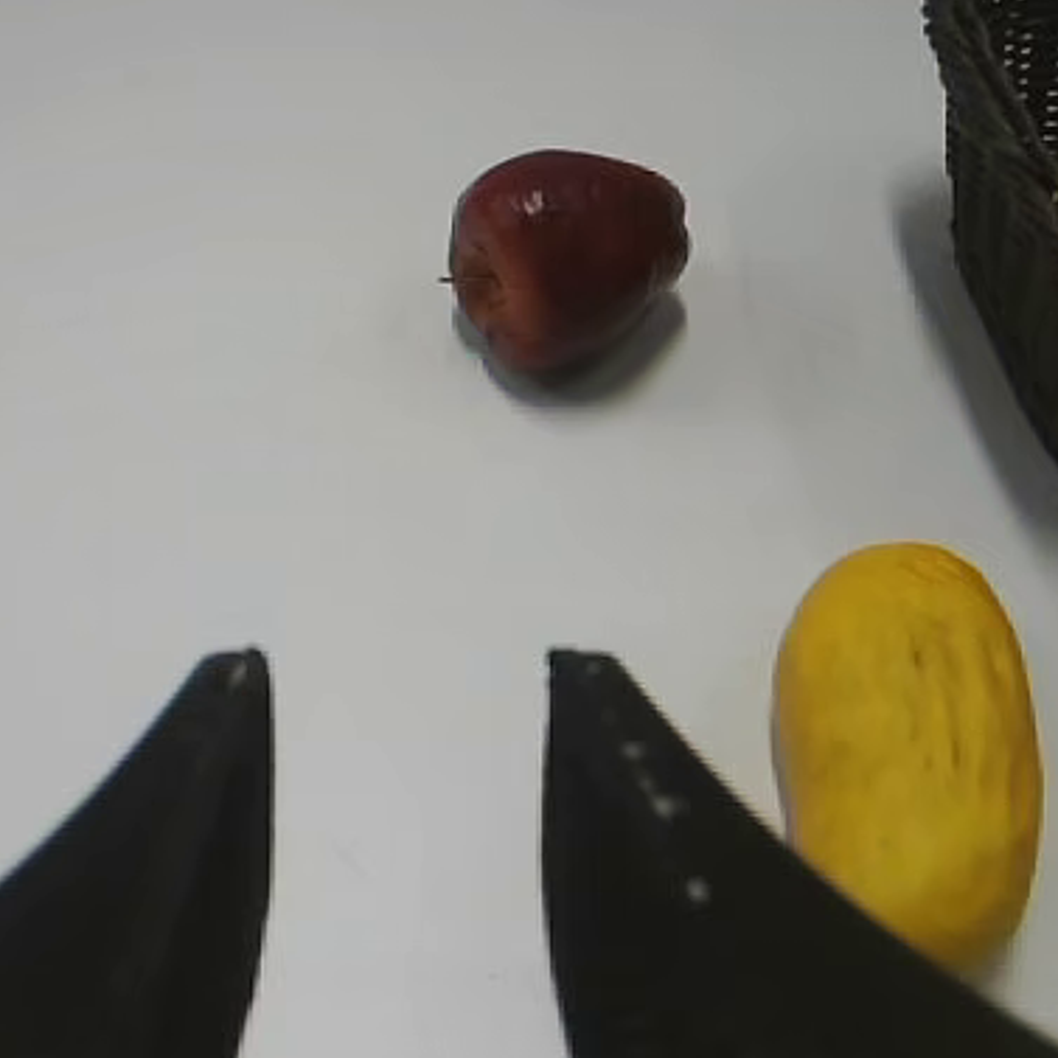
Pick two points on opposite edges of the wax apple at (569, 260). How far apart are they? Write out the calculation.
True size ~ 6.7 cm
Endpoints: (483, 174), (636, 327)
Apparent size = sqrt((636 - 483)**2 + (327 - 174)**2) = 216 px
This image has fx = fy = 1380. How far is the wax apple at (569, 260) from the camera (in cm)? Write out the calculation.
Depth = focal length * true size / apparent size = 1380 * 6.7 / 216 = 42.8 cm
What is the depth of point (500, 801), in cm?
35.0
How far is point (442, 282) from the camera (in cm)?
48.1
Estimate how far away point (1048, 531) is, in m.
0.397
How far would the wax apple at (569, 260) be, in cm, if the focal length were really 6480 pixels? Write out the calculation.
Depth = focal length * true size / apparent size = 6480 * 6.7 / 216 = 201.0 cm
